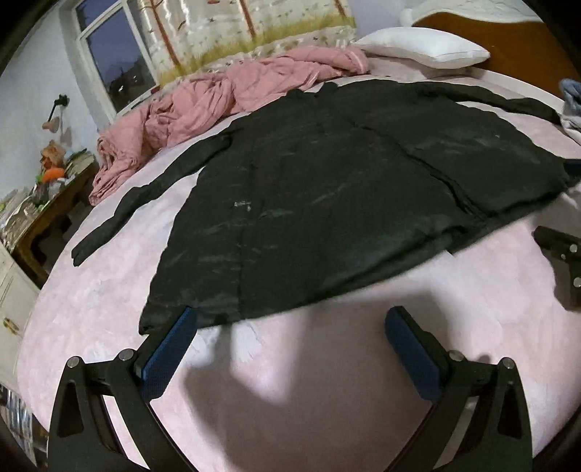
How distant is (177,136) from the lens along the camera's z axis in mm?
839

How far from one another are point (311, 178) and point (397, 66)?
1.010 metres

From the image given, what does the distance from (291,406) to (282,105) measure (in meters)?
0.630

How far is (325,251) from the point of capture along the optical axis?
14.0cm

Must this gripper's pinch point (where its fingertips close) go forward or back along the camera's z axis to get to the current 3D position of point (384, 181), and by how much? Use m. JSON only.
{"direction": "forward", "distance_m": 0.026}

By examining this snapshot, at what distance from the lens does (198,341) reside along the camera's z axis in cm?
13.3

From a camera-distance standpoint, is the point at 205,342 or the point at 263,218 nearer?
the point at 205,342

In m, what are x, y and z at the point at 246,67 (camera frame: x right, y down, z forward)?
(-0.207, -0.838, 0.815)

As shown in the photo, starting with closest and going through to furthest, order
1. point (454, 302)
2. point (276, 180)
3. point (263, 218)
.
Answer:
point (454, 302) → point (263, 218) → point (276, 180)

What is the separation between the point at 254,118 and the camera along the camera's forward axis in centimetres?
52.6

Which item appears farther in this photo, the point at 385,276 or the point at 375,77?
the point at 375,77

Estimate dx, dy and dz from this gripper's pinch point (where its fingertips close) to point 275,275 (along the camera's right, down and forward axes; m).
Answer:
(-0.009, -0.013, 0.016)

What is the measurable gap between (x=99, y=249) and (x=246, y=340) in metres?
0.429

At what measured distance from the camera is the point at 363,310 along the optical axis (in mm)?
115

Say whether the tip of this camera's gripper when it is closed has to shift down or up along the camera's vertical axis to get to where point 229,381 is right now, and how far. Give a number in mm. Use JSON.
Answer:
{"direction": "down", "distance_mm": 44}

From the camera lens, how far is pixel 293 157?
0.279 meters

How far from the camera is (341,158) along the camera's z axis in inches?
9.00

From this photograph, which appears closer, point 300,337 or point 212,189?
point 300,337

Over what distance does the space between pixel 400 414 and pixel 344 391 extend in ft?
0.100

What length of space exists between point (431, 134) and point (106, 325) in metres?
0.432

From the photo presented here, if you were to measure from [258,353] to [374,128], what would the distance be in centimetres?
29.8

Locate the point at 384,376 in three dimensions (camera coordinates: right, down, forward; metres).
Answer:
(0.045, 0.063, 0.085)

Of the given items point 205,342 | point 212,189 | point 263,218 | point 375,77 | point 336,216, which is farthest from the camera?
point 375,77

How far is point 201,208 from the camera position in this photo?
0.252 metres

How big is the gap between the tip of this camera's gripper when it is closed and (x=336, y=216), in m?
0.069

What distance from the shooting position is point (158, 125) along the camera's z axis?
0.830 metres

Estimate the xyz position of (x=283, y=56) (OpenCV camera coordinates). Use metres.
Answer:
(-0.032, -0.950, 0.851)
